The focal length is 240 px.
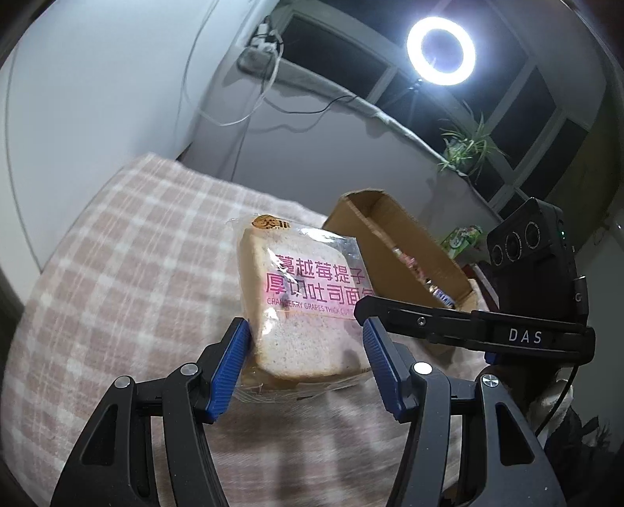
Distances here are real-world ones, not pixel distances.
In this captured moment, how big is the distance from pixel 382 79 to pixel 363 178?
91.5 cm

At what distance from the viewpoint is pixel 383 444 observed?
0.532 feet

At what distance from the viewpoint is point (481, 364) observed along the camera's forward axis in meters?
0.326

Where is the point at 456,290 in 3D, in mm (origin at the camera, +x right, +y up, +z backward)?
(269, -67, -390)

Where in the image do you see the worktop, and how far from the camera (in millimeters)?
(127, 273), 161 millimeters

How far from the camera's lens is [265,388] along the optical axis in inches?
3.80

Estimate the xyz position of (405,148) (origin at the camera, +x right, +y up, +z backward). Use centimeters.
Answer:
(31.6, 35.4, -71.4)

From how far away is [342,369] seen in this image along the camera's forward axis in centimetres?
11.4

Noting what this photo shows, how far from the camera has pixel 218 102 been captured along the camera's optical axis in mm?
551

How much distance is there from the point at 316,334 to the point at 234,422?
0.307ft

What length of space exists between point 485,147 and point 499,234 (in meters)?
0.855

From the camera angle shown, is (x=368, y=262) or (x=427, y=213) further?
(x=427, y=213)

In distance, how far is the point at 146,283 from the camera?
0.167 m

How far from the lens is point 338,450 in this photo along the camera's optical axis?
145mm

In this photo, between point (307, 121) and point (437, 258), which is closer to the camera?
point (437, 258)

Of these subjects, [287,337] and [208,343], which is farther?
[208,343]

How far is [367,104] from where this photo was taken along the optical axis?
1.981ft

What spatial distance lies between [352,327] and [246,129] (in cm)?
67.4
